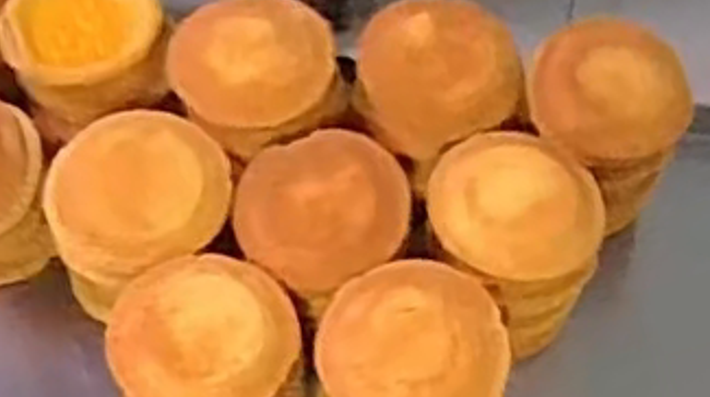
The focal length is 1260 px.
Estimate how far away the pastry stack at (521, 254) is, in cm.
54.8
